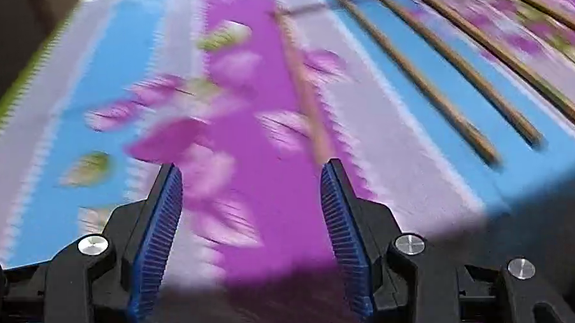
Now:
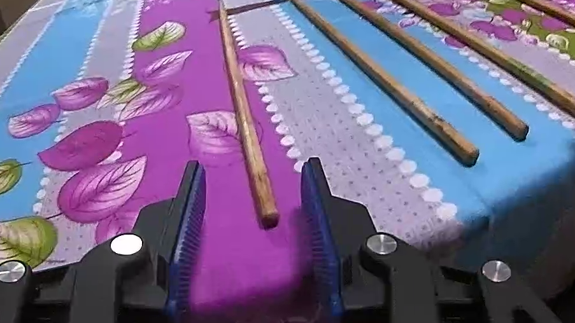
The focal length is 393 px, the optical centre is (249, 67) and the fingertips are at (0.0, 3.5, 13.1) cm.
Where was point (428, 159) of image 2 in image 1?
[462, 161]
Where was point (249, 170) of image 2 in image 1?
[316, 163]
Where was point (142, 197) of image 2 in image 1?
[232, 188]
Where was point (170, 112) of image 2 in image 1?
[242, 110]
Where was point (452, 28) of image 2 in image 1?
[487, 41]
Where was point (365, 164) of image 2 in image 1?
[411, 162]
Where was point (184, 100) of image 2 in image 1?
[255, 99]
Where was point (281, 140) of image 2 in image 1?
[339, 138]
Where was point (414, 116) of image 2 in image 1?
[451, 122]
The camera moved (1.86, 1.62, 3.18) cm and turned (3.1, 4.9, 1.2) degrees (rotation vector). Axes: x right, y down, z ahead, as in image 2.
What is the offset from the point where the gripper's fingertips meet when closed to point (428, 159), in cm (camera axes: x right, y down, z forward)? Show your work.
Match in image 1: (462, 161)
Lens distortion: too large to triangulate
Estimated depth ≈ 13.9 cm
Right of the camera ≈ 7.0 cm
Down from the camera ≈ 3.6 cm
Offset = (right, down, depth) - fingertips = (7.0, 3.6, 13.9) - (0.0, 3.5, 13.1) = (7.0, 0.1, 0.8) cm
Would closing now pinch that exact spot? no
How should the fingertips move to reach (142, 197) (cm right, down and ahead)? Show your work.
Match in image 1: (232, 188)
Lens distortion: too large to triangulate
Estimated depth ≈ 15.0 cm
Right of the camera ≈ -4.4 cm
Down from the camera ≈ 5.3 cm
Offset = (right, down, depth) - fingertips = (-4.4, 5.3, 15.0) - (0.0, 3.5, 13.1) = (-4.4, 1.8, 1.9) cm
Would closing now pinch that exact spot? no
